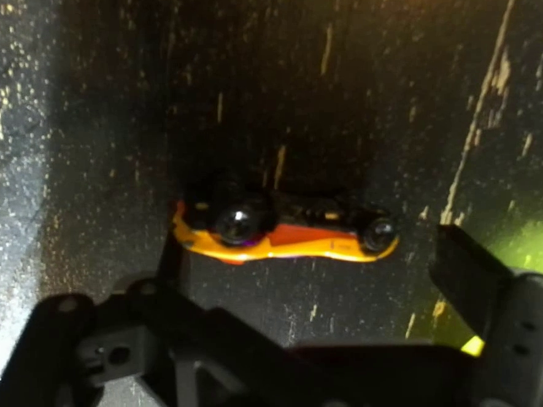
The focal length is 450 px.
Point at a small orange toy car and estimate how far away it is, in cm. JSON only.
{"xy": [240, 224], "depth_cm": 13.1}
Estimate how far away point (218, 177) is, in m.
0.151
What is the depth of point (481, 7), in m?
0.146
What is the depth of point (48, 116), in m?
0.138
